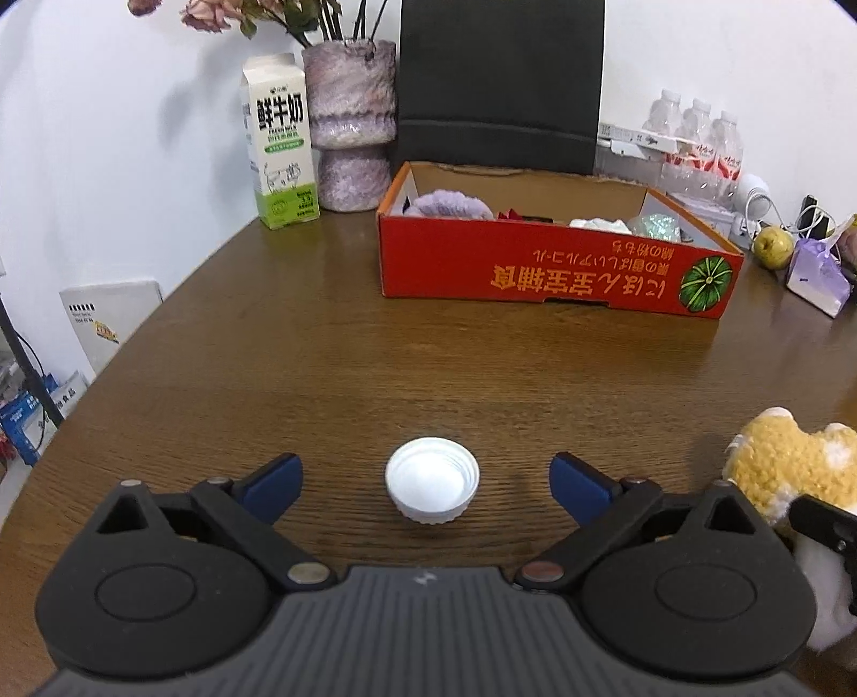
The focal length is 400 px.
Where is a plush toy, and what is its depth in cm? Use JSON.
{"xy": [757, 465], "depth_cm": 13.3}
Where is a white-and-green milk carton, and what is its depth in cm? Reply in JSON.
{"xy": [272, 83], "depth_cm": 36.2}
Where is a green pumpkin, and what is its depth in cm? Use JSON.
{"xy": [706, 281], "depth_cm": 28.2}
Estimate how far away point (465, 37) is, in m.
0.360
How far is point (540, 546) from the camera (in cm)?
15.5
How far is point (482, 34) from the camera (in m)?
0.355
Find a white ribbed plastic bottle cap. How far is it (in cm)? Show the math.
Pixel: (433, 475)
Opposite edges: (385, 480), (478, 480)
Span in the image = 478 - 385 = 93 px
True span ≈ 4.0 cm
Depth = focal length · true span / span in the image = 400 · 4.0 / 93 = 17.2 cm
